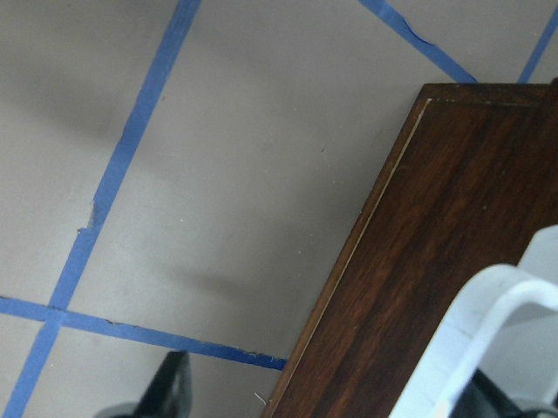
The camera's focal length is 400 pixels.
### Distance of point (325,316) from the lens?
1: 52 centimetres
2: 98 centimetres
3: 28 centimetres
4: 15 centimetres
3

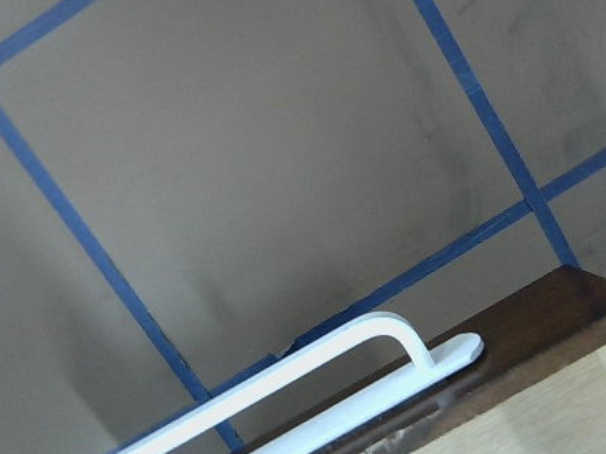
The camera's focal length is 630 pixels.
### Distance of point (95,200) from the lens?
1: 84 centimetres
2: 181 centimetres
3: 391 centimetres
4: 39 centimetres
4

